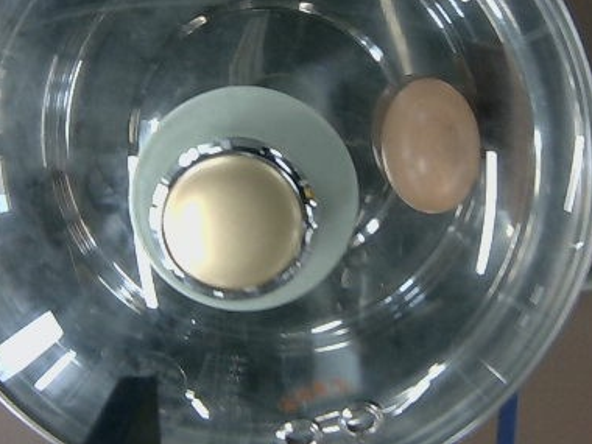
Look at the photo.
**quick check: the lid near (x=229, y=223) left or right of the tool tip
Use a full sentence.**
From the hand's current position, the lid near (x=229, y=223) is to the left.

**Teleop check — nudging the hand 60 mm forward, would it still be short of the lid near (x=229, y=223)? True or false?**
false

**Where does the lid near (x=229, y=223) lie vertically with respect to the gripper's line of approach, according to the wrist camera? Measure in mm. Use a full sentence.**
In the end effector frame, the vertical misalignment between the approach axis and the lid near (x=229, y=223) is 31 mm up.

